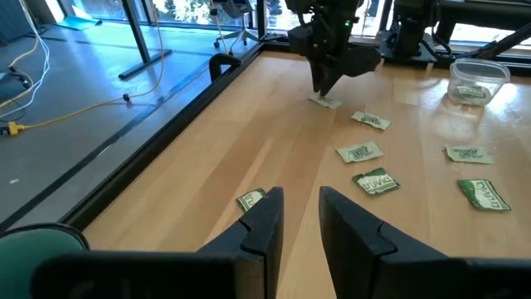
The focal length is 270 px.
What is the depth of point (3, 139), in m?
1.869
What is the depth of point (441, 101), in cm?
50.9
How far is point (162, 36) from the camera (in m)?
3.492
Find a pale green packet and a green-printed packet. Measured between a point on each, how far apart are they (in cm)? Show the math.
Pale green packet: at (247, 198), depth: about 34.0 cm
Green-printed packet: at (375, 181), depth: about 35.6 cm
Difference across the image: about 16.9 cm
Depth difference = 35.6 - 34.0 = 1.6 cm
Distance = sqrt(difference across the image^2 + depth difference^2) = sqrt(16.9^2 + 1.6^2) = 17.0 cm
